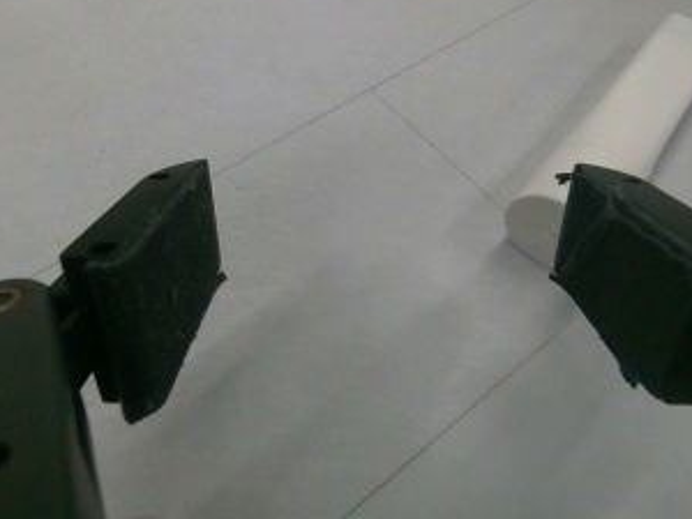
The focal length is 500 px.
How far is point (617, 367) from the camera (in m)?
0.117
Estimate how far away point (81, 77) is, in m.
0.168
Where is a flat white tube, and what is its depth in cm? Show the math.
Pixel: (623, 128)
Edges: (589, 114), (652, 167)
Span in pixels = sqrt((652 - 589)^2 + (167 - 114)^2) = 82 px
Real span ≈ 2.1 cm
Depth = focal length * real span / span in pixels = 500 * 2.1 / 82 = 12.8 cm
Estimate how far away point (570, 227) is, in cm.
9.7
